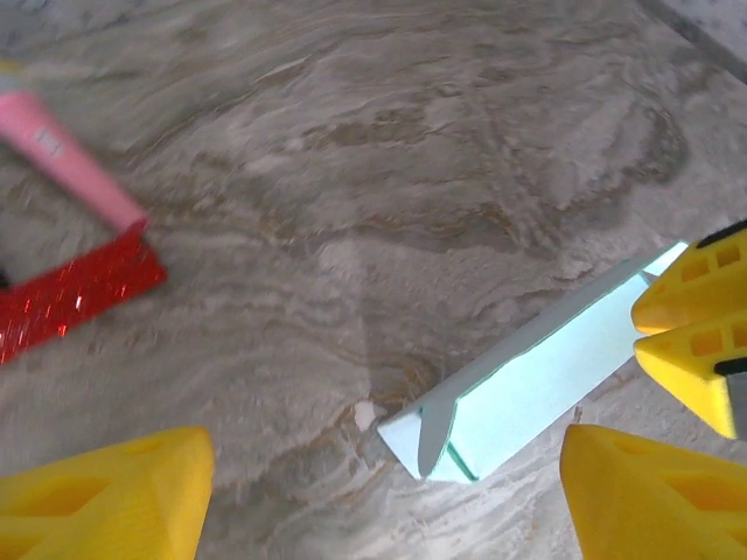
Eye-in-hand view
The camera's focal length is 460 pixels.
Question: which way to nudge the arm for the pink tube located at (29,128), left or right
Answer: left

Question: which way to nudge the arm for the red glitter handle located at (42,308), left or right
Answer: left

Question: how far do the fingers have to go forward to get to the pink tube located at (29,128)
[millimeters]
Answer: 266

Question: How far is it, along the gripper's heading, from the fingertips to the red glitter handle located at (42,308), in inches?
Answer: 6.6

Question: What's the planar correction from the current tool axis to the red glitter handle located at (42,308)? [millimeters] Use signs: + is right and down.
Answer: (-206, 61)

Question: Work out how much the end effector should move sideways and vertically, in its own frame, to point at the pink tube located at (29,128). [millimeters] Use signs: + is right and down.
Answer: (-254, -30)

